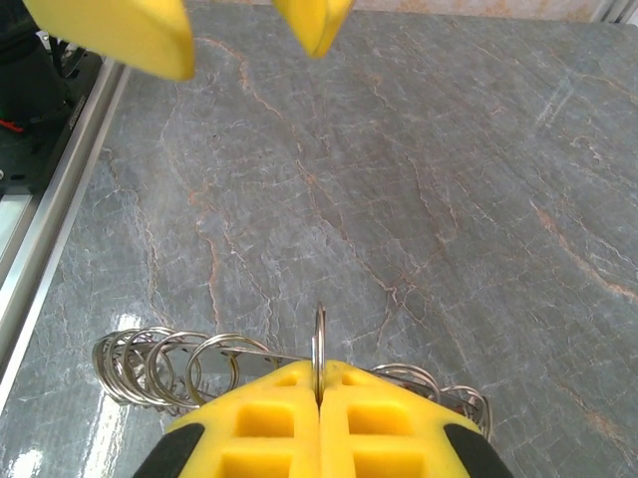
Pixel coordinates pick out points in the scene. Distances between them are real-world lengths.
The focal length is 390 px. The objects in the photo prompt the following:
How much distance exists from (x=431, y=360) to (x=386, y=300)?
51 millimetres

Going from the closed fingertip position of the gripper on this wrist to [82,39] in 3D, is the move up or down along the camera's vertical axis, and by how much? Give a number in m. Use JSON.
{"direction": "up", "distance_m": 0.074}

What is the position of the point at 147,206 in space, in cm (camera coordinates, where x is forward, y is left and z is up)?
(31.4, 14.2, 2.4)

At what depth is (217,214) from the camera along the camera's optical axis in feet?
1.034

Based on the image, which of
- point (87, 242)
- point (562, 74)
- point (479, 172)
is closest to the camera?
point (87, 242)

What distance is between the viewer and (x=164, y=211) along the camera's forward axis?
0.312 metres

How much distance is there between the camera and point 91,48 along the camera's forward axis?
7.8 cm

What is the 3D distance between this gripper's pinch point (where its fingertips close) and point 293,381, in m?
0.014

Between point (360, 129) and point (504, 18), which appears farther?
point (504, 18)

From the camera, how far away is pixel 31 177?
1.026ft

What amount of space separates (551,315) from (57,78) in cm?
45.2

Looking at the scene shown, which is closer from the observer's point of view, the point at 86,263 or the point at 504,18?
the point at 86,263

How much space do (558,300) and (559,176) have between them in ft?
0.471

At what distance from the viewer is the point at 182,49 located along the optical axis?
0.069m

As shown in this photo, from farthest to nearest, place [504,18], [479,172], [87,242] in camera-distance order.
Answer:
[504,18]
[479,172]
[87,242]

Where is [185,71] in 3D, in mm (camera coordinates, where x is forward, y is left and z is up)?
(73, 26, 31)

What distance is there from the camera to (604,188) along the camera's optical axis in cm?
37.0

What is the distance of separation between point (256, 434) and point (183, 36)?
0.242 feet

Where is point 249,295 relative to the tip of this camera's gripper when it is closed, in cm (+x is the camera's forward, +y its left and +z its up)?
(18.2, 5.2, -0.7)

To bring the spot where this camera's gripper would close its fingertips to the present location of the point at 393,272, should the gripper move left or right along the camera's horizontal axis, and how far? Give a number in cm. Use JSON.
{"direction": "right", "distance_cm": 5.3}

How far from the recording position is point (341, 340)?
0.262 metres

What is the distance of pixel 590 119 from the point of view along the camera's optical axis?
1.429ft

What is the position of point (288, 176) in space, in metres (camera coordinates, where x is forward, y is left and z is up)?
(0.346, 0.030, 0.052)

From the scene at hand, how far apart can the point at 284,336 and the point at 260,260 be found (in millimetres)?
62

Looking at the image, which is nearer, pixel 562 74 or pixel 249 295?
pixel 249 295

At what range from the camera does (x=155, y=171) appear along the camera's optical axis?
33.7 centimetres

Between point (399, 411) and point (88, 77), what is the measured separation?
1.474ft
